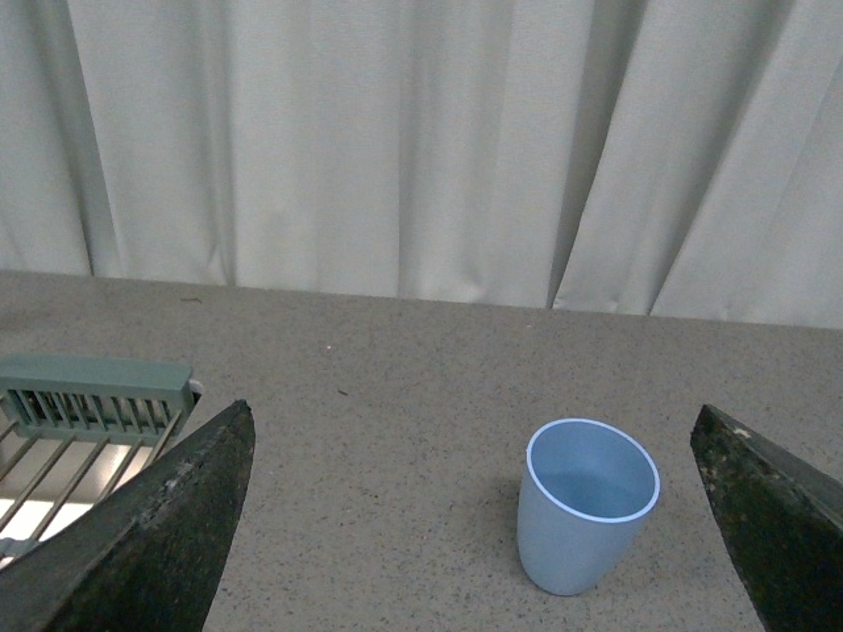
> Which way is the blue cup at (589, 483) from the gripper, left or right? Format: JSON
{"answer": "right"}
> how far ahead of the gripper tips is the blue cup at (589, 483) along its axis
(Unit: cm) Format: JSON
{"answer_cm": 18.2}
